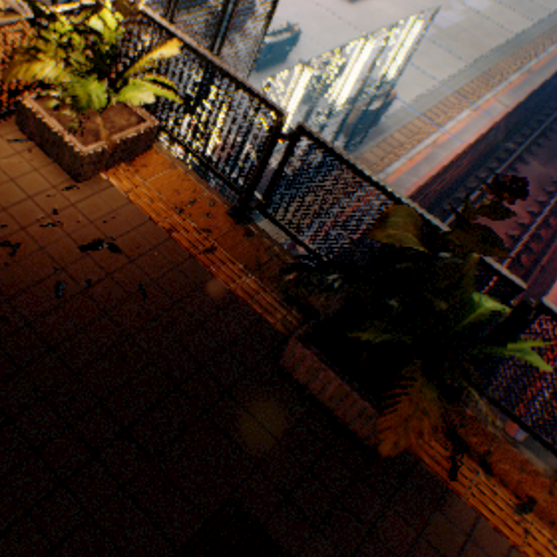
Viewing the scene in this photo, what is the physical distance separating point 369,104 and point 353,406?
1387 centimetres

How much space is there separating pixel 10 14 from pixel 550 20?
35.4 meters

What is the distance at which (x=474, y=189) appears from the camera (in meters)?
23.0

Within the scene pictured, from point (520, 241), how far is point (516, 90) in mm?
8862

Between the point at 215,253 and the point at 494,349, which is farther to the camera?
the point at 215,253

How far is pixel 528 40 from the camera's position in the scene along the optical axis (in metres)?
31.4

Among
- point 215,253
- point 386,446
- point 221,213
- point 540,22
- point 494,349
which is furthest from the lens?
point 540,22

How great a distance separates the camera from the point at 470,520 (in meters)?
5.44

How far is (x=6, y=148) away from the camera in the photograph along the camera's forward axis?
6.05 metres

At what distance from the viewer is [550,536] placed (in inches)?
222

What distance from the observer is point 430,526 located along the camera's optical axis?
5.27 m

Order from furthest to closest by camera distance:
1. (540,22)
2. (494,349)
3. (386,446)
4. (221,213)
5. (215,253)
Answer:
1. (540,22)
2. (221,213)
3. (215,253)
4. (494,349)
5. (386,446)

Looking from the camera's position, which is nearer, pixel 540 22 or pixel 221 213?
pixel 221 213

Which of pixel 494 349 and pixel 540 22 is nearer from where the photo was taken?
pixel 494 349

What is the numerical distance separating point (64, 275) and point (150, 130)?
6.28 feet

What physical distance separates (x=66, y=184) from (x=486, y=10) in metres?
31.6

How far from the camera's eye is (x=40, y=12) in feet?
16.8

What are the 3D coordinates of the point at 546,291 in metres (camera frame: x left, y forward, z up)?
(-7.22, 19.00, -0.20)

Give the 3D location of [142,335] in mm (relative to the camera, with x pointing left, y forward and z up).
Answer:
(1165, 5312, -453)

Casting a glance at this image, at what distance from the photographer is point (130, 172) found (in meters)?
6.48

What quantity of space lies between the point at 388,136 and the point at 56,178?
16.6 meters

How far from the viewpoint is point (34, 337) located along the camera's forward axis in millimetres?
4911

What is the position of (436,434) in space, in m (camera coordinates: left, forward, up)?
(-1.29, 5.83, -1.27)
